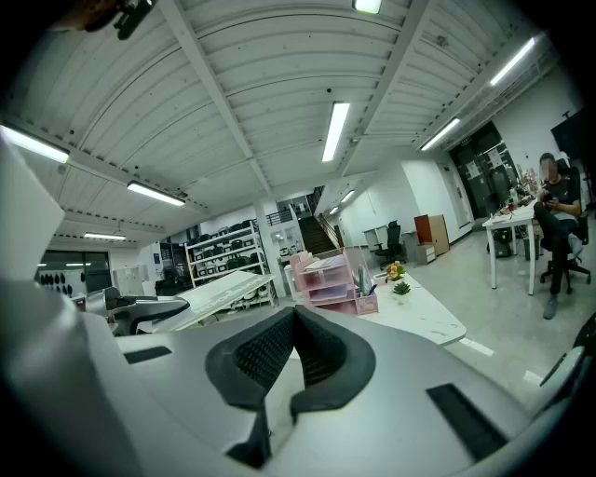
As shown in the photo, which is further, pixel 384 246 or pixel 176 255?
pixel 176 255

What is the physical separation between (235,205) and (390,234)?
13.628ft

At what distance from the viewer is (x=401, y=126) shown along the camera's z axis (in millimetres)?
2064

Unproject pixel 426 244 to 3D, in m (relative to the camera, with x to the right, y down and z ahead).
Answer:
(2.762, 0.185, 2.359)

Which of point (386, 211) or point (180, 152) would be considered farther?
point (386, 211)

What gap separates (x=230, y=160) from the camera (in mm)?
2185

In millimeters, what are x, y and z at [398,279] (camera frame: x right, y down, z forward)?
(495, 212, 587)

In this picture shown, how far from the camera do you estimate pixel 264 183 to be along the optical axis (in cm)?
305.9

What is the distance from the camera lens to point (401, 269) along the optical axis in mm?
594

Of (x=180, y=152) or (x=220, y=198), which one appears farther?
(x=220, y=198)

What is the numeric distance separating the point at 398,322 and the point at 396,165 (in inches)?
153.77

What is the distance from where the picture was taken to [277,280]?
3.423 metres

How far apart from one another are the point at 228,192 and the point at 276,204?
2.695 m

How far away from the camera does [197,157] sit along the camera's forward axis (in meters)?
1.808

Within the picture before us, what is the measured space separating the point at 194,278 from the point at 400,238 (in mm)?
5492

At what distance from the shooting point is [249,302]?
297.4 cm

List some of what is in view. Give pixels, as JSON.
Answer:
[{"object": "person", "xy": [557, 224]}]

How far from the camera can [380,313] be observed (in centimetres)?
47.4
